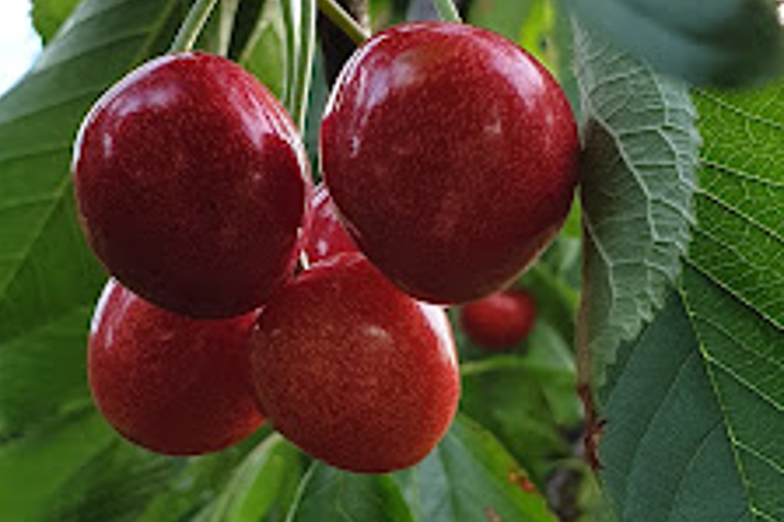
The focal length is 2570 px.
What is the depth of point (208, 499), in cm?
36.1
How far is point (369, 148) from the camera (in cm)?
22.3
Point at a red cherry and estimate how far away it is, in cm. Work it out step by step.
Pixel: (449, 159)
Edges: (414, 26), (484, 296)
Size in pixels = √((484 − 414)² + (296 − 26)²) = 279 px
Physical size ≈ 2.4 cm
Distance from the camera = focal length × physical size ÷ size in pixels = 2570 × 2.4 ÷ 279 = 22.1 cm
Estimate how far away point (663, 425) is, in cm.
25.1
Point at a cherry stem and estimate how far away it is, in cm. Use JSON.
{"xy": [302, 12], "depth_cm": 25.6}
